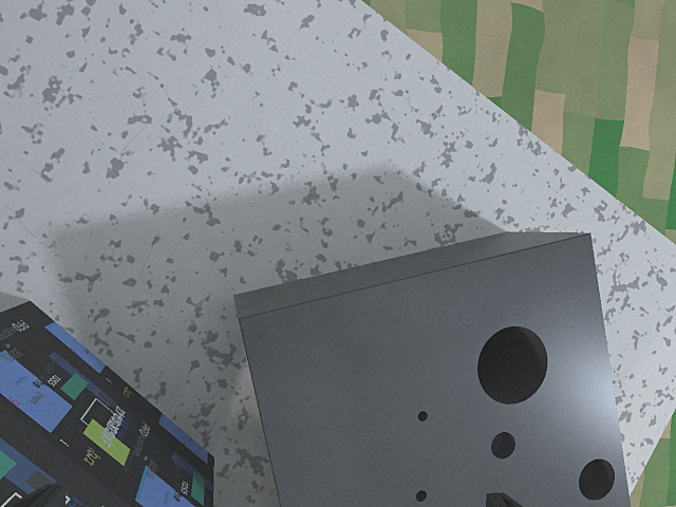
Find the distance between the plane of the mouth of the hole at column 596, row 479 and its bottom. 1.2 centimeters
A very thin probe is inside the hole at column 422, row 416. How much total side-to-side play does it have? 0.4 centimeters
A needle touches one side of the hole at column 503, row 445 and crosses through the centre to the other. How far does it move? 1.2 centimeters
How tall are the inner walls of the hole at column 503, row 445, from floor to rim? 0.7 centimeters
